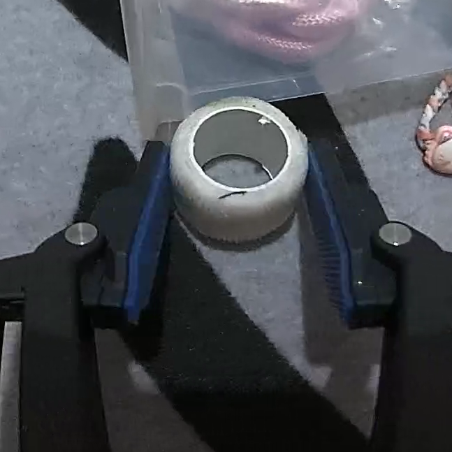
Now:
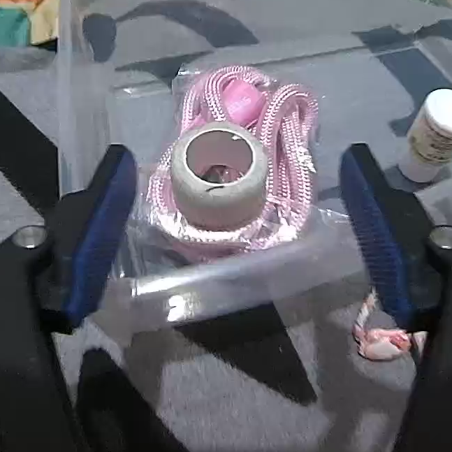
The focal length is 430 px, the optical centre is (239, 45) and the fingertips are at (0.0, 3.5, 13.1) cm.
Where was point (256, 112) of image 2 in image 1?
out of view
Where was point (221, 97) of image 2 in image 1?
out of view
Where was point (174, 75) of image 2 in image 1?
out of view
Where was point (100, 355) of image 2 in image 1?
[116, 146]
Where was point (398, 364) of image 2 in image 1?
out of view
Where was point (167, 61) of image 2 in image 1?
out of view
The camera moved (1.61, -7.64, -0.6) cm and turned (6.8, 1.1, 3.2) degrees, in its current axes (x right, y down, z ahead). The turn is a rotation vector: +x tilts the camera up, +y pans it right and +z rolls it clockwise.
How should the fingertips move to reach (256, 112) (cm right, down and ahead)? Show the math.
Same point in image 1: out of view, so can't triangulate
Depth ≈ 21.5 cm
Right of the camera = (x − centre x) × depth ÷ focal length = (256 − 239) × 21.5 ÷ 430 = 0.8 cm
Down from the camera = (y − centre y) × depth ÷ focal length = (112 − 45) × 21.5 ÷ 430 = 3.4 cm
From the fingertips = (right, down, depth) − fingertips = (0.8, 3.4, 21.5) − (0.0, 3.5, 13.1) = (0.8, -0.1, 8.4) cm
Between the fingers? no
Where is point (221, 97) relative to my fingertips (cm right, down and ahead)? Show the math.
Same point in image 1: out of view, so can't triangulate
Depth ≈ 21.9 cm
Right of the camera = (x − centre x) × depth ÷ focal length = (221 − 239) × 21.9 ÷ 430 = -0.9 cm
Down from the camera = (y − centre y) × depth ÷ focal length = (97 − 45) × 21.9 ÷ 430 = 2.6 cm
From the fingertips = (right, down, depth) − fingertips = (-0.9, 2.6, 21.9) − (0.0, 3.5, 13.1) = (-0.9, -0.9, 8.8) cm
Between the fingers? no
